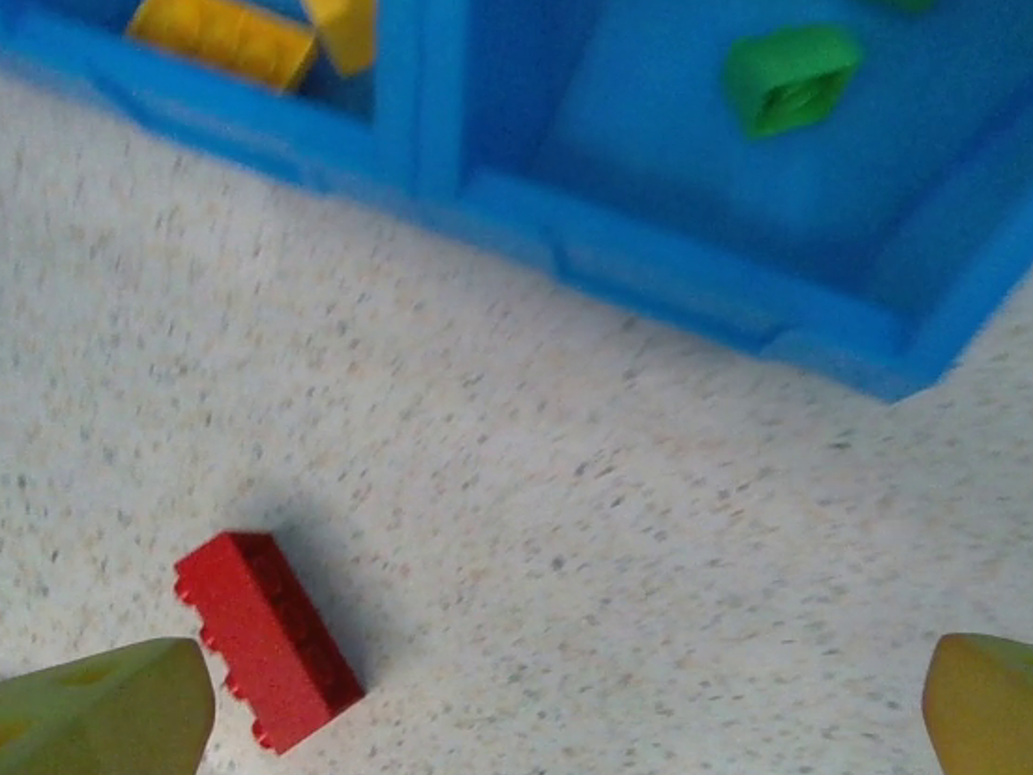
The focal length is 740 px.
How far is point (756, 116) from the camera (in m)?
0.248
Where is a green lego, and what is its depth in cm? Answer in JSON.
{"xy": [786, 77], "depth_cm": 23.5}
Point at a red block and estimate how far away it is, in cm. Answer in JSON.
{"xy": [262, 624], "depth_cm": 21.0}
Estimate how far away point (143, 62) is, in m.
0.221
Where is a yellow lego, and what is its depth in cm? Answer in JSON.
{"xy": [197, 21], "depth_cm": 25.7}
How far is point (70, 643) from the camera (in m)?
0.242
